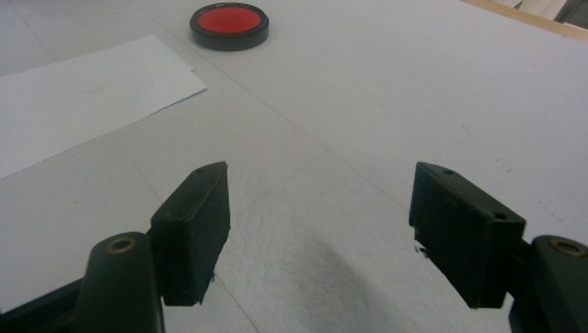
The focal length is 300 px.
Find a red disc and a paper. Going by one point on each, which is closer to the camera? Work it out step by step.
Red disc: pixel (225, 20), depth: about 26.4 cm
Paper: pixel (74, 99), depth: about 20.3 cm
Comparison: 20.3 < 26.4
Closer to the camera: paper
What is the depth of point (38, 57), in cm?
23.4
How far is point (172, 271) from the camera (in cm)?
6.7
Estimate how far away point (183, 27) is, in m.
0.28
